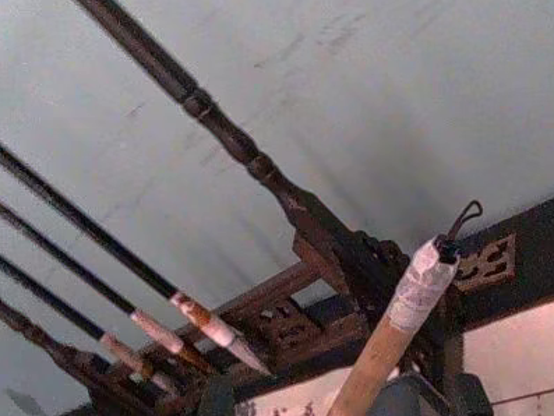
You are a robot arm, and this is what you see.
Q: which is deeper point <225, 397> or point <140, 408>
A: Point <140, 408> lies farther out.
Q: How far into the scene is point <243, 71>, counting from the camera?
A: Point <243, 71> sits about 14.3 inches away.
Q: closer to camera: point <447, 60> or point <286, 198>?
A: Point <286, 198> sits closer.
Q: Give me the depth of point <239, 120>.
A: Its depth is about 15.4 inches.
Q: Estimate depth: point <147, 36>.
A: Around 9.4 inches.
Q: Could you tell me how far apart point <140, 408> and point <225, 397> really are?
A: Around 11.9 inches.
